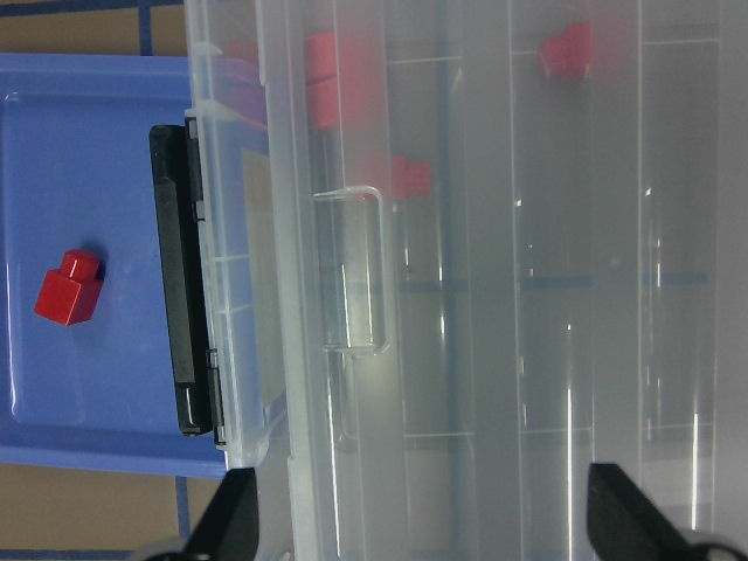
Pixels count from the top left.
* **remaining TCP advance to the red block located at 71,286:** 27.0 cm
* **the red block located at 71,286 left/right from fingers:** 25.6 cm to the left
